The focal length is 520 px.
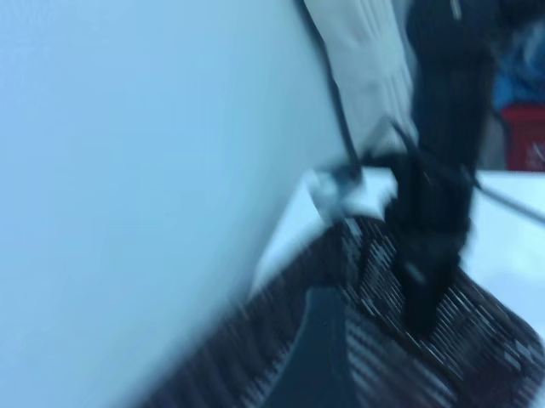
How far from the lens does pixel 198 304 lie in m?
0.88

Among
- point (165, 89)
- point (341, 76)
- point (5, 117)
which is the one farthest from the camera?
point (341, 76)

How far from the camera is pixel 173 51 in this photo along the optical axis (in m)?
0.80

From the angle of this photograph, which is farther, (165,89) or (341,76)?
(341,76)

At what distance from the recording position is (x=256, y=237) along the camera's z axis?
104.6 cm

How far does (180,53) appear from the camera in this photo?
82.1 cm

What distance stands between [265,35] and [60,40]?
51.7cm

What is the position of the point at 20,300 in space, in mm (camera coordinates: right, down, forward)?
(-289, 101, 591)

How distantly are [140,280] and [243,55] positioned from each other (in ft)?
1.56

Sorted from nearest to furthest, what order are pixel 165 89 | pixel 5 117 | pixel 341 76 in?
1. pixel 5 117
2. pixel 165 89
3. pixel 341 76

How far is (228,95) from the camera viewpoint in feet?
3.09

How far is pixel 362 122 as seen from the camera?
59.47 inches

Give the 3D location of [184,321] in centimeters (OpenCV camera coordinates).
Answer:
(-15.2, 18.1, 84.9)

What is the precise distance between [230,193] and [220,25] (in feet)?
0.97

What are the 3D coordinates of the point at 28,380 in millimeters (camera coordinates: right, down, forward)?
(-287, 196, 606)

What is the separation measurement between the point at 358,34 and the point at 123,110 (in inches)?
30.23

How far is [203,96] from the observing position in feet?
2.87

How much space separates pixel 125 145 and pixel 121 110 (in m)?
0.05

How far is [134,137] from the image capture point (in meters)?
0.73

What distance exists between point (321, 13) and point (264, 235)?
57.8cm

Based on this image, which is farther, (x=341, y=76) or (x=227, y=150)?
(x=341, y=76)

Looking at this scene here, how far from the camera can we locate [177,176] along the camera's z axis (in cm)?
81.8

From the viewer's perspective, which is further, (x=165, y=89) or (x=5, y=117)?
(x=165, y=89)
